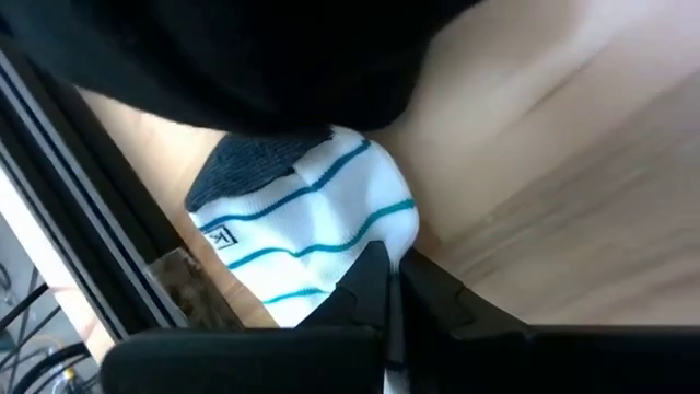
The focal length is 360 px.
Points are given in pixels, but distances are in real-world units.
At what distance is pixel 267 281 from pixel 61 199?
14.0cm

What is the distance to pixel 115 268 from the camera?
181mm

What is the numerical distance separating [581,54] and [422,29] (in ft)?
0.117

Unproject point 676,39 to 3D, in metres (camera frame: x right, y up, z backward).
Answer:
(0.062, 0.031, -0.068)

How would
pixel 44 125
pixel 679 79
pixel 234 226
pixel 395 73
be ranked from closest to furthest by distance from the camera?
1. pixel 679 79
2. pixel 395 73
3. pixel 234 226
4. pixel 44 125

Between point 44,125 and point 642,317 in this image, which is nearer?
point 642,317

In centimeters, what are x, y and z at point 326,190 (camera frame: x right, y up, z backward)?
(-0.8, 0.3, -10.6)

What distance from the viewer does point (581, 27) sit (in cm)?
7.4

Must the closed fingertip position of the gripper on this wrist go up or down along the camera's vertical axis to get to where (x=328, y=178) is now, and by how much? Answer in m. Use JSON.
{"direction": "up", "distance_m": 0.025}

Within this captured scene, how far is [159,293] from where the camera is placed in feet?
0.487

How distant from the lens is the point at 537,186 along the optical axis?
0.089 meters

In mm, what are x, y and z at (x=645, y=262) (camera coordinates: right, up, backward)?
(67, -14, -80)

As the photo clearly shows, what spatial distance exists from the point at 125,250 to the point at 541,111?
178mm

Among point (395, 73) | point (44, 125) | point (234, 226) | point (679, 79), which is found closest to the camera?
point (679, 79)

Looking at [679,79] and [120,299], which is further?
[120,299]

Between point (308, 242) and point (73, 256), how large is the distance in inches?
5.80

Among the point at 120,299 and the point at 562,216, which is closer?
the point at 562,216

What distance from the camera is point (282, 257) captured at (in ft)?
0.398

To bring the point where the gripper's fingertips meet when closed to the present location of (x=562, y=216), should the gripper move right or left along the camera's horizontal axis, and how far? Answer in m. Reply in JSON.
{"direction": "right", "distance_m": 0.042}

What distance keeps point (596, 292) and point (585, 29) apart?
61 millimetres

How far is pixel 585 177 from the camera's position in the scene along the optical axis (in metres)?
0.083

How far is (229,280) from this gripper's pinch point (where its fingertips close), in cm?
7.9

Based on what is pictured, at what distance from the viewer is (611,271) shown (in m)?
0.084

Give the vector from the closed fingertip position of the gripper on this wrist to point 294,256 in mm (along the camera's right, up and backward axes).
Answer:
(-30, 0, -9)

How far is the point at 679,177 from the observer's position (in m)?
0.074

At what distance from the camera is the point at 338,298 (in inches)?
2.78

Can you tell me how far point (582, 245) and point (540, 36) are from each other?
0.164 ft
